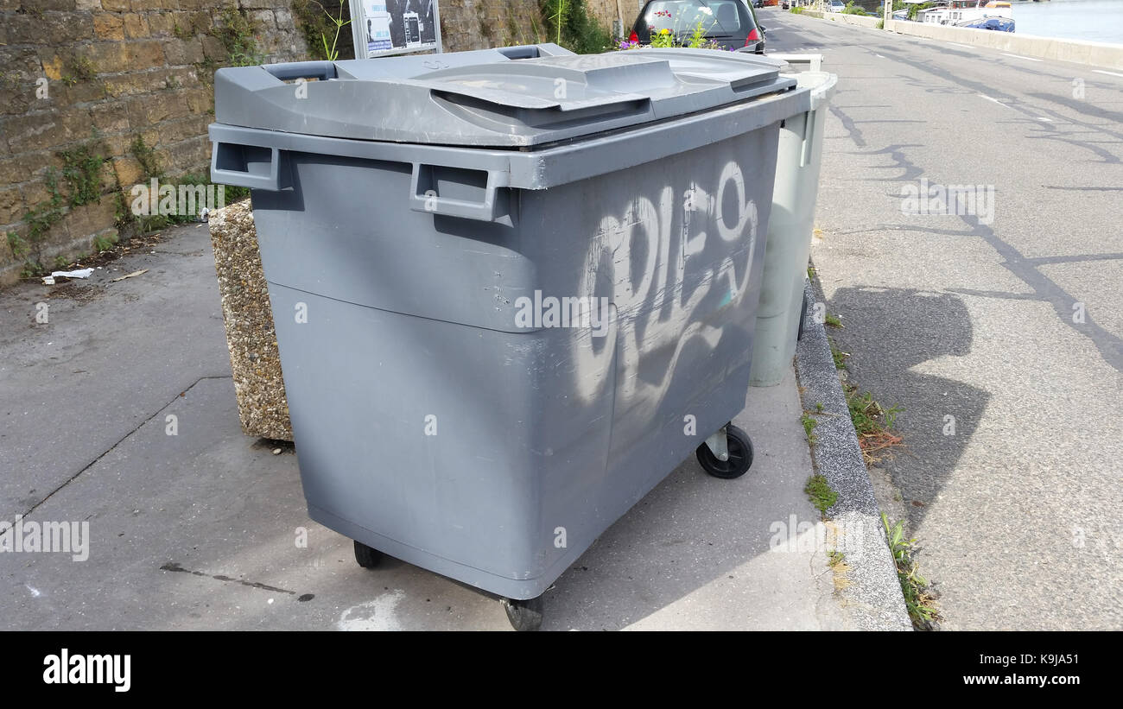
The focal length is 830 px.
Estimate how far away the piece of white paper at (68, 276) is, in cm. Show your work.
Edge pixels: (42, 278), (95, 270)
Physical size ≈ 34.9 cm
Apparent size = √((95 − 42)² + (278 − 270)²) = 54 px
Distance = focal length × physical size / apparent size = 830 × 34.9 / 54 = 536.4 cm
